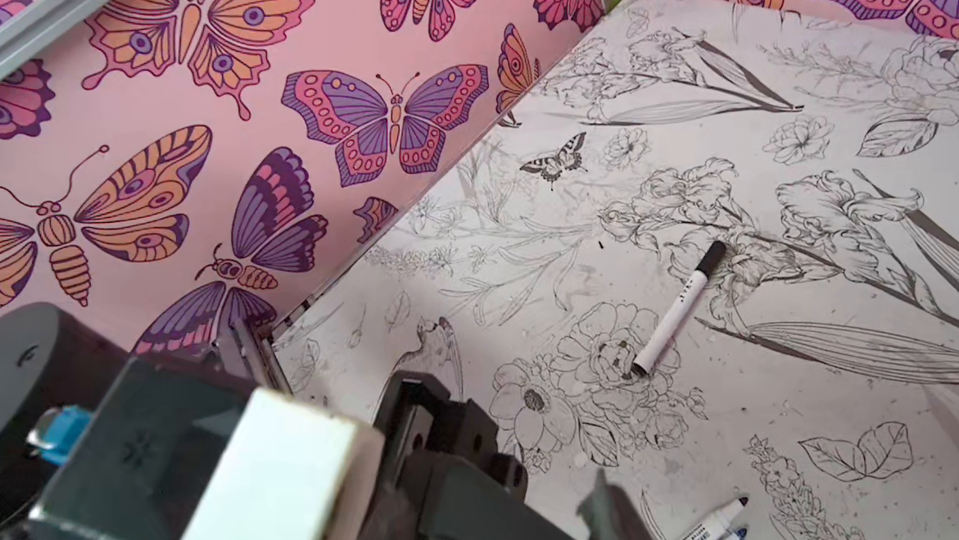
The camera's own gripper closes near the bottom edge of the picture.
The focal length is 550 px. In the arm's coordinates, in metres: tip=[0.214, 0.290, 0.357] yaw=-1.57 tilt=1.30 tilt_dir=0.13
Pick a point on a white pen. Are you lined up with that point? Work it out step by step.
White pen: at (679, 311)
Where the gripper would land, going straight down: below the image
Error right in the image ≈ 0.027 m
Error up in the image ≈ 0.249 m
Image right, in the arm's axes = (cos(yaw), sin(yaw)) = (cos(-1.57), sin(-1.57)) = (0.001, -1.000)
Image up, in the arm's axes = (-sin(yaw), cos(yaw)) = (1.000, 0.001)
Move = error right · image right + error up · image up = 0.027 · (0.001, -1.000) + 0.249 · (1.000, 0.001) = (0.249, -0.027) m
New position = tip + move = (0.214, 0.290) + (0.249, -0.027) = (0.463, 0.263) m
Length of the move = √(0.249² + (-0.027)²) = 0.250 m
Lined up (within 0.02 m)? 0.250 ≥ 0.02, so no
